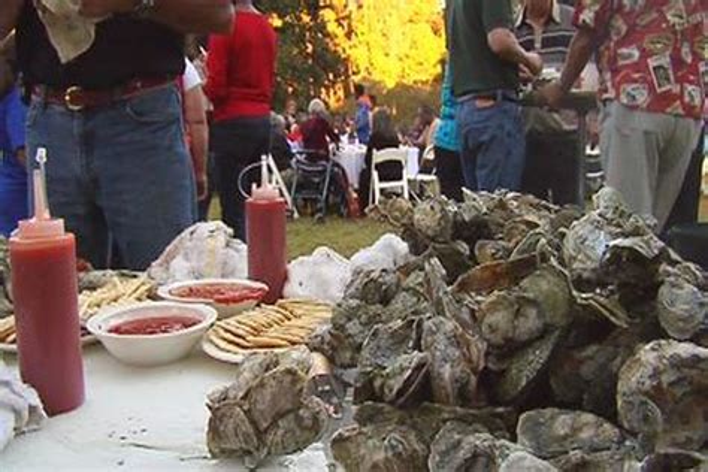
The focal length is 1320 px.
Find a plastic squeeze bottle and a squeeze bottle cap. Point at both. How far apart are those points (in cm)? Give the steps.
Plastic squeeze bottle: at (47, 305), depth ~ 122.5 cm
Squeeze bottle cap: at (41, 208), depth ~ 125.4 cm
Difference in the image plane ~ 9.2 cm
Depth difference = 125.4 - 122.5 = 2.9 cm
Distance = sqrt(difference in the image plane**2 + depth difference**2) = sqrt(9.2**2 + 2.9**2) = 9.6 cm
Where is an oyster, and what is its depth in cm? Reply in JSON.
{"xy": [266, 410], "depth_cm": 111.4}
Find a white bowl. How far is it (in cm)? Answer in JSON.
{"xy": [151, 342], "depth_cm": 135.0}
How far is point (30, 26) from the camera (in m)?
1.90
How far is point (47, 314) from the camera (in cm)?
122.7
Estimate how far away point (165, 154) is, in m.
1.93
